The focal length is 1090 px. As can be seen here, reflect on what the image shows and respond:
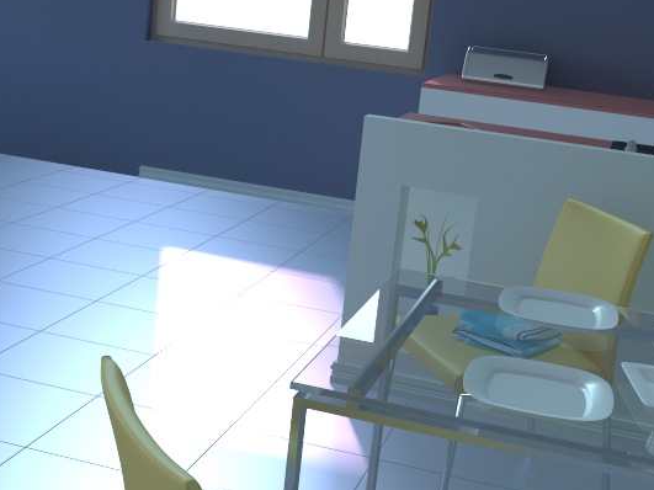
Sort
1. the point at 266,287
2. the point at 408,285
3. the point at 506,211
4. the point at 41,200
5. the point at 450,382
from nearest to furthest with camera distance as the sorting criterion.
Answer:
the point at 450,382, the point at 408,285, the point at 506,211, the point at 266,287, the point at 41,200

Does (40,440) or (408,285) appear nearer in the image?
(408,285)

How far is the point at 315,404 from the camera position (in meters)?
1.69

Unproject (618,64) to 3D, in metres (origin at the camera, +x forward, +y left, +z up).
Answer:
(4.91, -1.33, 0.82)

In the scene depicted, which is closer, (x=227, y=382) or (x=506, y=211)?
(x=506, y=211)

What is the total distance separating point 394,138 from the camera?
3029mm

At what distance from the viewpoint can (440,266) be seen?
344cm

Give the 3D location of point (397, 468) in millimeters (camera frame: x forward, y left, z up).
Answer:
(2750, -175, -554)

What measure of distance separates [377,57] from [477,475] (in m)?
2.93

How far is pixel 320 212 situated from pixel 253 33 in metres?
0.96

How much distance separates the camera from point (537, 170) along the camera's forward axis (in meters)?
2.93

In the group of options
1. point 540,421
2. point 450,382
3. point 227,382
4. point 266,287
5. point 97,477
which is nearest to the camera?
point 540,421

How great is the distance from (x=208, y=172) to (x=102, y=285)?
5.84ft

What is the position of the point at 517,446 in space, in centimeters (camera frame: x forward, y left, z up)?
(161, -28, -29)

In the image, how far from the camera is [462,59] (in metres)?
5.11

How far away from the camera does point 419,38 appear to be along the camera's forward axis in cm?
519

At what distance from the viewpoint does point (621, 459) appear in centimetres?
160

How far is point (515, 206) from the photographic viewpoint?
297 cm

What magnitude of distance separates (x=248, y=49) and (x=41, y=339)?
8.27 feet

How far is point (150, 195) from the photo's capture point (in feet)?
17.6

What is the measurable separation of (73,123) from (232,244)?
5.32 feet

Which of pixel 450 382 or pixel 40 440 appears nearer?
pixel 450 382

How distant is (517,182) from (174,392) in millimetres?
1110
